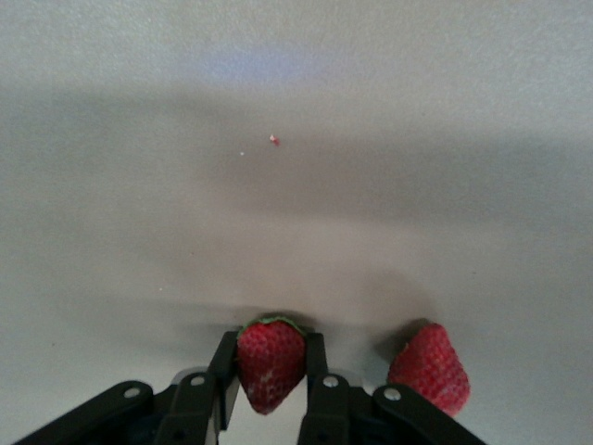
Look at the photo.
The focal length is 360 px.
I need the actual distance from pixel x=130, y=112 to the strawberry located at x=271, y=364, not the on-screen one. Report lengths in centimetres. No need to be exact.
Somewhere around 11 cm.
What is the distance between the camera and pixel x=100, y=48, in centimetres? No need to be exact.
The depth is 12 cm.
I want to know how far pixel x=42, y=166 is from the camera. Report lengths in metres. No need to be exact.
Approximately 0.13 m.
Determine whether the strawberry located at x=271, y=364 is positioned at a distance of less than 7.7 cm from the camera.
no
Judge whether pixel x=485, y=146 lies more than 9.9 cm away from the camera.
yes
